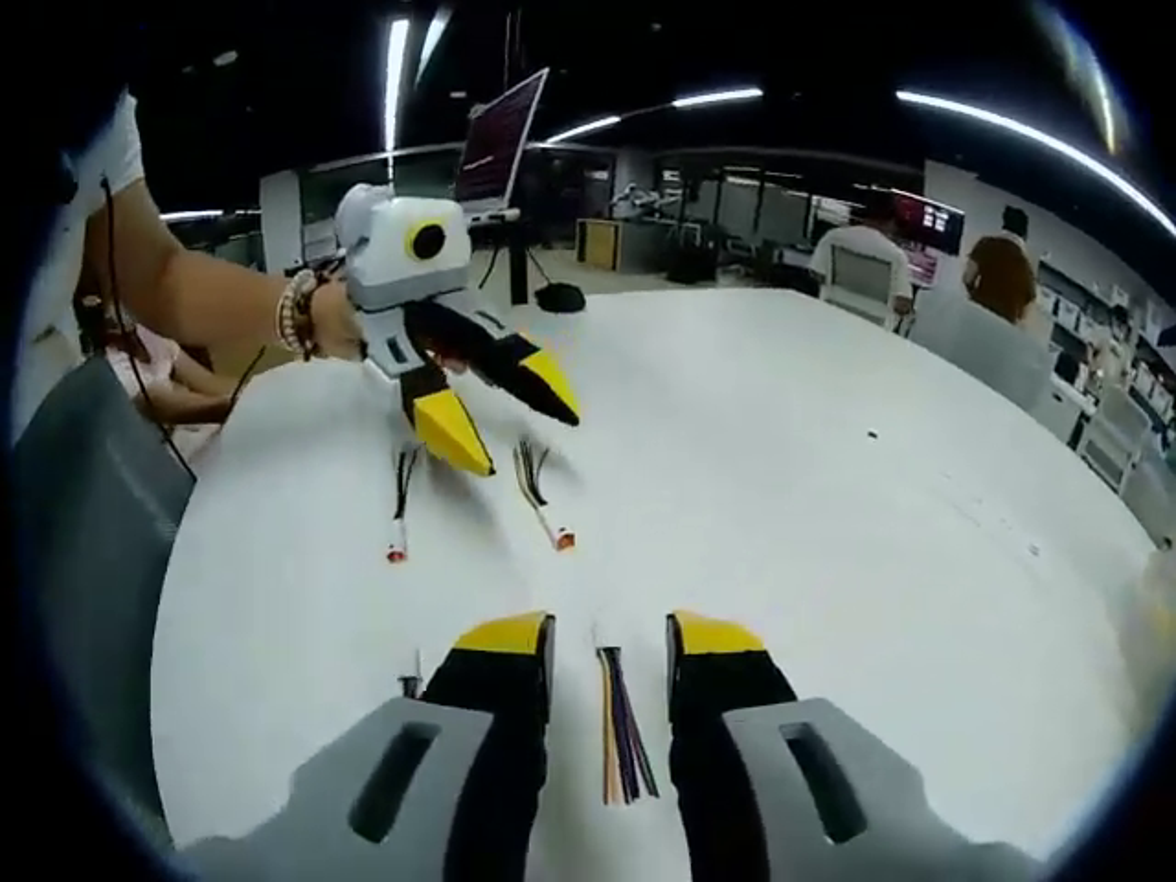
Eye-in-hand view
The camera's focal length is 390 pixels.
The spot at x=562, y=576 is 0 cm above the work surface.
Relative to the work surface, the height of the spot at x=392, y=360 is 8 cm.
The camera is 16 cm above the work surface.
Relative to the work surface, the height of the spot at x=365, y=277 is 13 cm.
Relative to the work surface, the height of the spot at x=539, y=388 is 6 cm.
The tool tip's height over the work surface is 4 cm.
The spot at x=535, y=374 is 7 cm above the work surface.
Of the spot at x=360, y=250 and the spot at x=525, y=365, the spot at x=525, y=365 is lower.
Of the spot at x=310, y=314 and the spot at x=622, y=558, the spot at x=622, y=558 is lower.
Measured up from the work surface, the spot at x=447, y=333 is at 8 cm.
